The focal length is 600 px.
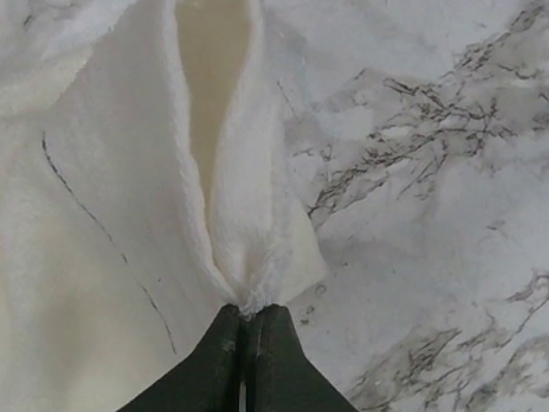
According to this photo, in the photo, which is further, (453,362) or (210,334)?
(453,362)

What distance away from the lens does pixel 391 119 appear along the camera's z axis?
0.329 m

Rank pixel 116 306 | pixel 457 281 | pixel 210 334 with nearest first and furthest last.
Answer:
pixel 210 334
pixel 116 306
pixel 457 281

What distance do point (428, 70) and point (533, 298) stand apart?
0.537 feet

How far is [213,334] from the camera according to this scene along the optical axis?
0.117 m

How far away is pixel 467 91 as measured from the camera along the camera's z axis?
34.9 cm

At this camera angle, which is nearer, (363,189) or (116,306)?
(116,306)

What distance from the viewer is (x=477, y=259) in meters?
0.362

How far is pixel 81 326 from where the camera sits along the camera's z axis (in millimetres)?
250

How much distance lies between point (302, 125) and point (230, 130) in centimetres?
17.6

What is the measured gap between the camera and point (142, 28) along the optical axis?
0.139 metres

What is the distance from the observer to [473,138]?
353 millimetres

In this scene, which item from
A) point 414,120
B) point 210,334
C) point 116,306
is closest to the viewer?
point 210,334

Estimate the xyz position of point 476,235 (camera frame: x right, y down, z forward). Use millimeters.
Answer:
(121, 18, 359)

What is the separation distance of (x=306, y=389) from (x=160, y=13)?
3.42 inches

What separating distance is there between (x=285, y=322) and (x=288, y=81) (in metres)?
0.195

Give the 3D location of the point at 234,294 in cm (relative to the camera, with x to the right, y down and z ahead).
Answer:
(-0.9, 2.0, 13.8)

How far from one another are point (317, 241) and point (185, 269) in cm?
17.7

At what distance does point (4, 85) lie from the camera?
253 millimetres

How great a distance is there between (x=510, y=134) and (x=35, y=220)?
0.892 feet

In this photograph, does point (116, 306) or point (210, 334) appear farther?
point (116, 306)

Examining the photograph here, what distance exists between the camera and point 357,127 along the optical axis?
1.054 feet

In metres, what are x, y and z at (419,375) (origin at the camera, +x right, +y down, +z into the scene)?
(0.086, 0.100, 0.351)
